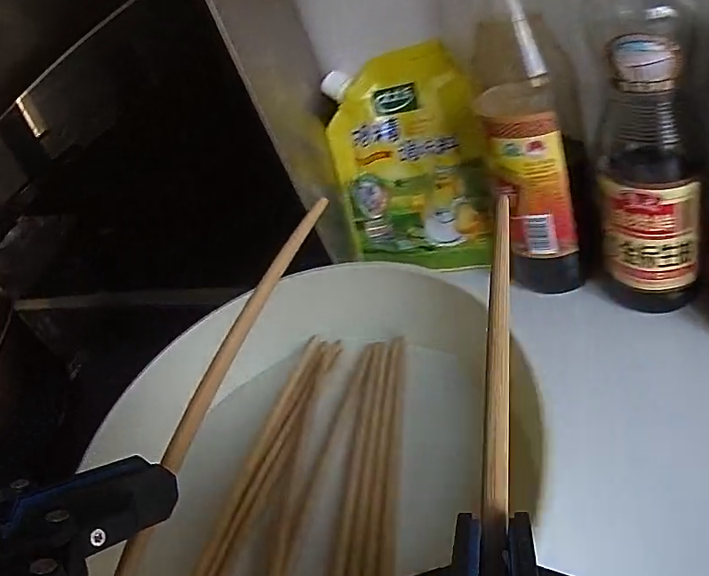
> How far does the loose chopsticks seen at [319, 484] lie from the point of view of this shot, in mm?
288 mm or so.
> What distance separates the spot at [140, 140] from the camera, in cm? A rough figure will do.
Close to 44 cm.
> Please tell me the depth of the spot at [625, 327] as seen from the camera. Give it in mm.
Close to 320 mm.
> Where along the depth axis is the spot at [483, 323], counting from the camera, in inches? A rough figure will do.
It's about 11 in away.
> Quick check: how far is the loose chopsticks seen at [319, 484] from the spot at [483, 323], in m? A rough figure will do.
roughly 0.13 m
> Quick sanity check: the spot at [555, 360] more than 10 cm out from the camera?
Yes
